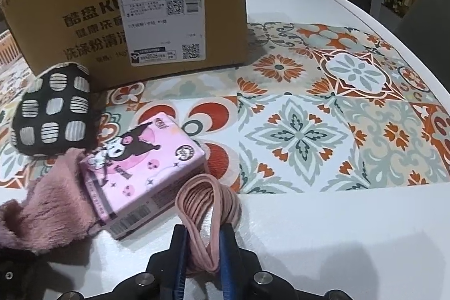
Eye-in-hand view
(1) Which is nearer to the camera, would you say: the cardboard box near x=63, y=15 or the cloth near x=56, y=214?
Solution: the cloth
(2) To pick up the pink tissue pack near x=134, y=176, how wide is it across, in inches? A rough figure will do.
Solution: 3 inches
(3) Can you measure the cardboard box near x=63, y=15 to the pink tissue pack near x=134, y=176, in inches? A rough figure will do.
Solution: 7 inches
